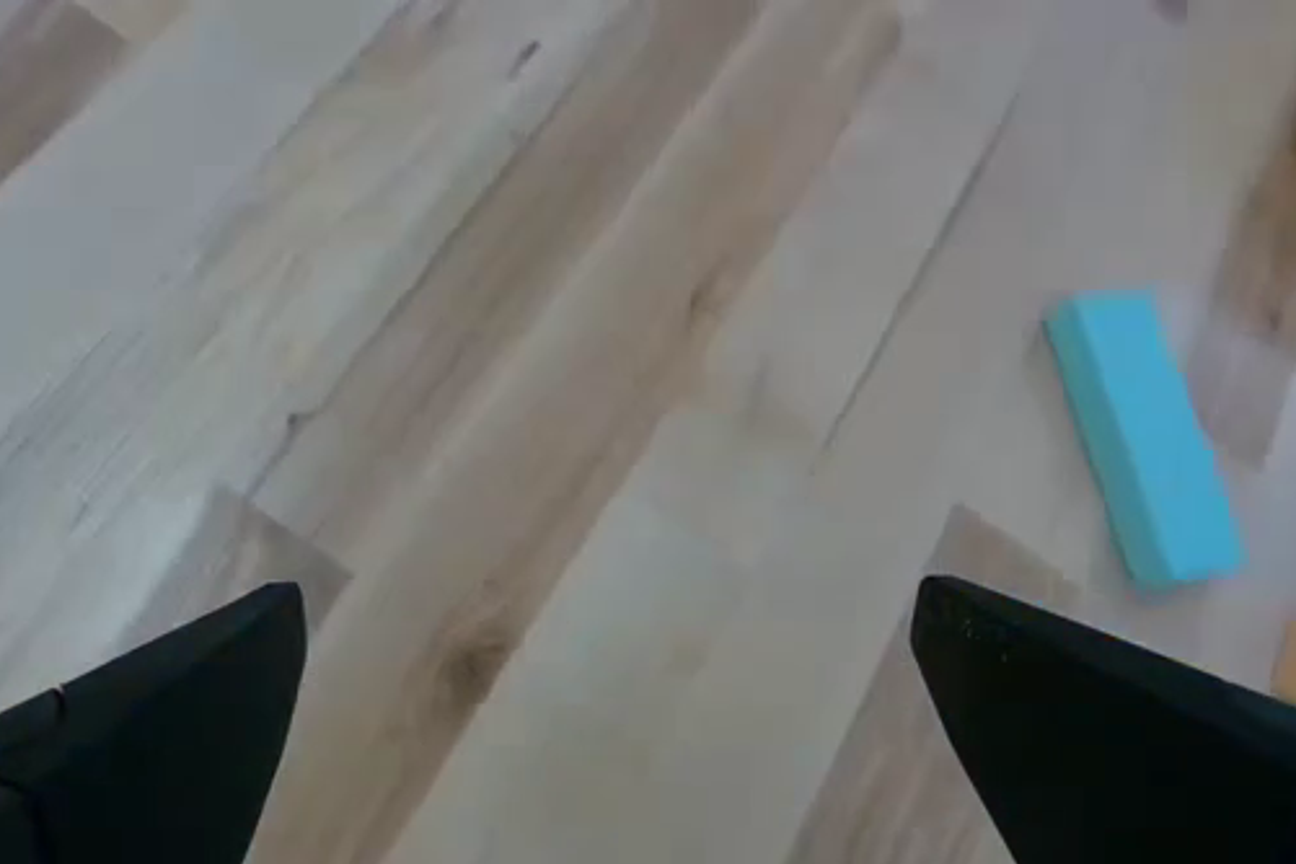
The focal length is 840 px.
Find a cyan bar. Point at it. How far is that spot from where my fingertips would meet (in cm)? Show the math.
Where the fingertips would meet: at (611, 621), depth: about 11.0 cm
Cyan bar: at (1142, 472), depth: about 24.7 cm
Ahead = object depth - fingertip depth = 24.7 - 11.0 = 13.7 cm
Right of the fingertips: about 17.1 cm
Down from the fingertips: about -2.0 cm
Distance = sqrt(ahead^2 + right^2 + down^2) = sqrt(13.7^2 + 17.1^2 + (-2.0)^2) = 22.0 cm
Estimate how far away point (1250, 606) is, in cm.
26.1
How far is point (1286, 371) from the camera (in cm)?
28.7
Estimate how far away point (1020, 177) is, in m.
0.28
